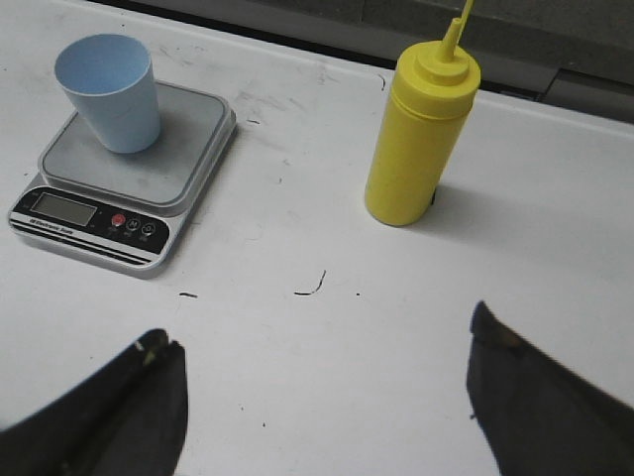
Which side of the bottle at x=437, y=78, left or right, should a spoon go if it must sit between the bottle at x=437, y=78 and the cup at x=104, y=74 in the picture? -> left
Were this image turned on its side clockwise, would the cup at x=104, y=74 be shown above or below the bottle at x=437, y=78? -> above
